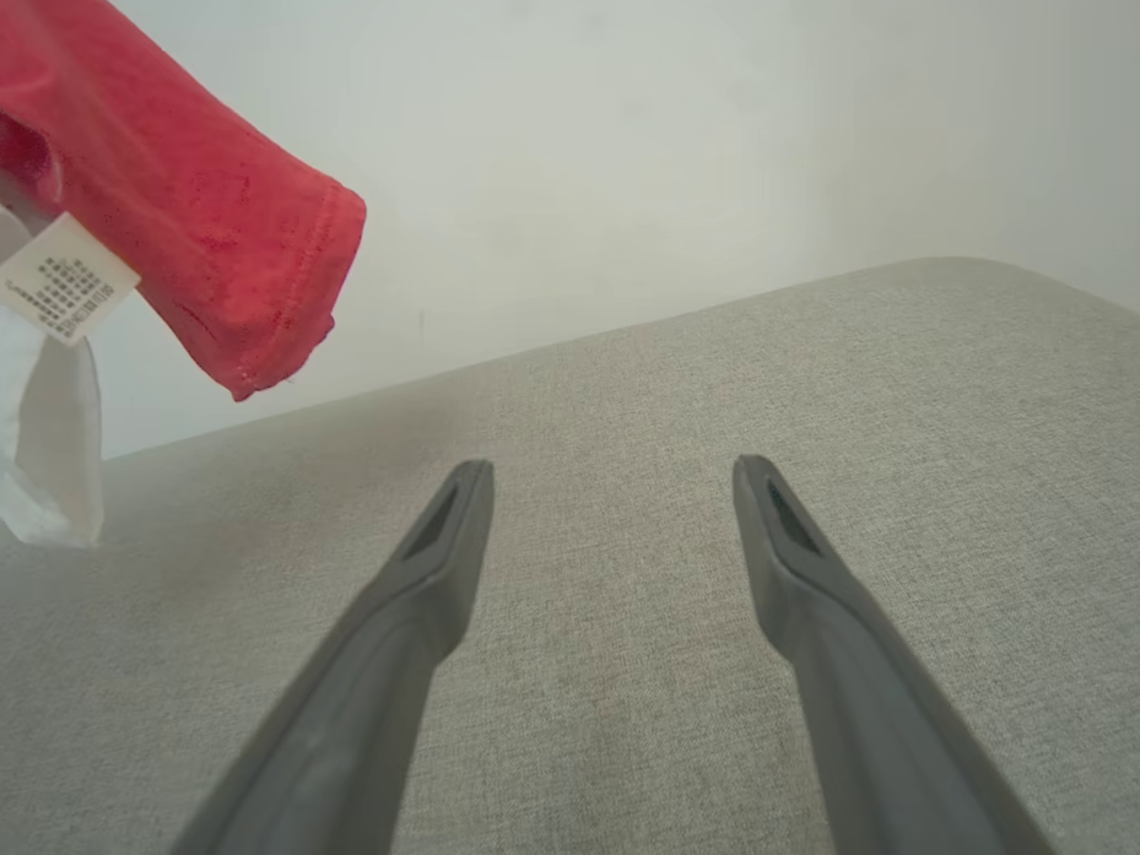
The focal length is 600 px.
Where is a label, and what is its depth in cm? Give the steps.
Position in the image: (63, 280)
Opposite edges: (25, 317), (99, 243)
Apparent size = sqrt((99 - 25)^2 + (317 - 243)^2) = 105 px
True size: about 3.1 cm
Depth = focal length * true size / apparent size = 600 * 3.1 / 105 = 17.7 cm
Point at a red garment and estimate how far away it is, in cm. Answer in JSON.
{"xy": [69, 104], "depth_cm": 16.3}
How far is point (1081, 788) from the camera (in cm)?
14.4
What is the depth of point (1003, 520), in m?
0.215
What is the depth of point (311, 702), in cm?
6.4
